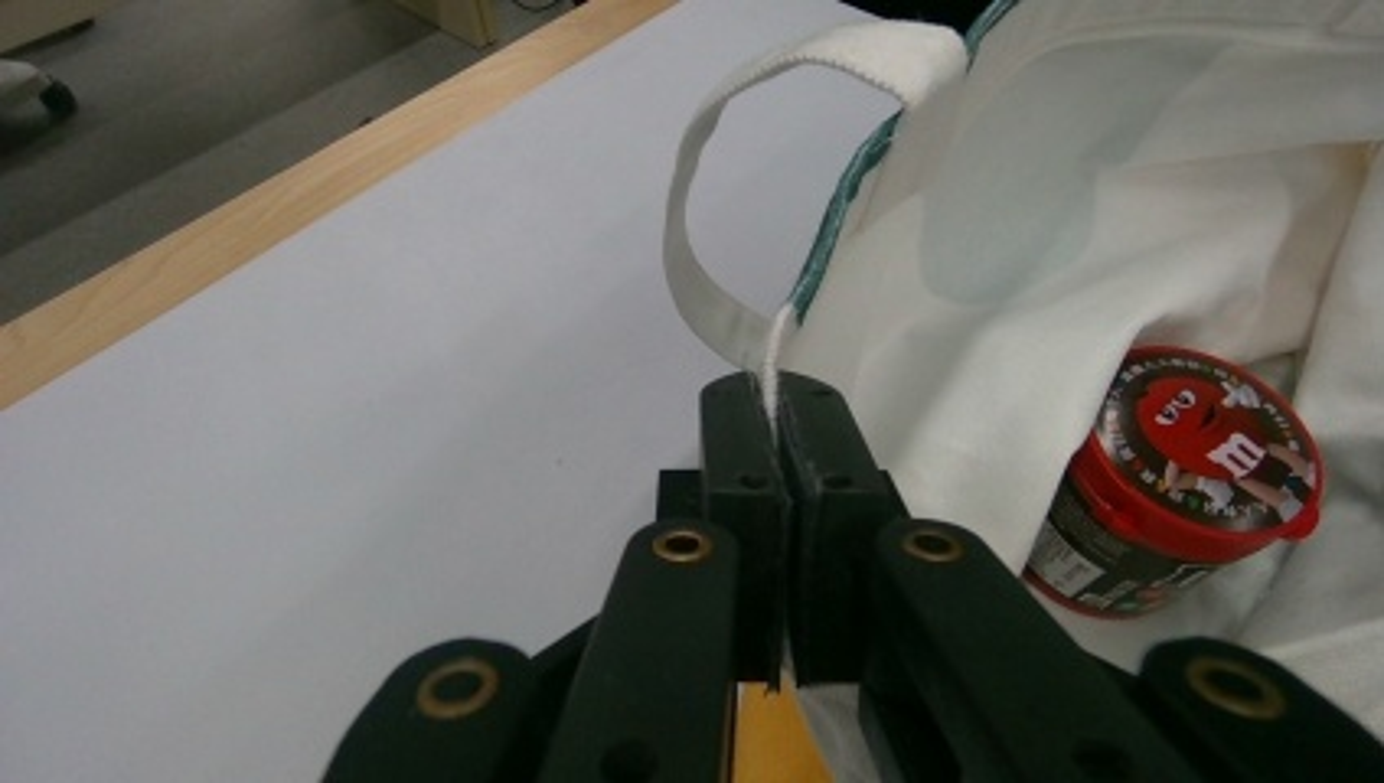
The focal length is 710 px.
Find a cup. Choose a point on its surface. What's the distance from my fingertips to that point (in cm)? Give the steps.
Where the fingertips would meet: at (756, 432), depth ≈ 11.2 cm
Cup: at (1183, 474), depth ≈ 19.2 cm
Forward = object depth - fingertip depth = 19.2 - 11.2 = 8.0 cm
Right of the fingertips ≈ 12.4 cm
Down from the fingertips ≈ 1.7 cm
Total distance = √(forward² + right² + down²) = √(8.0² + 12.4² + 1.7²) = 14.9 cm
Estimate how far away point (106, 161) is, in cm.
131.9
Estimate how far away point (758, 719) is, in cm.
18.8
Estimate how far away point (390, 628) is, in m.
0.24
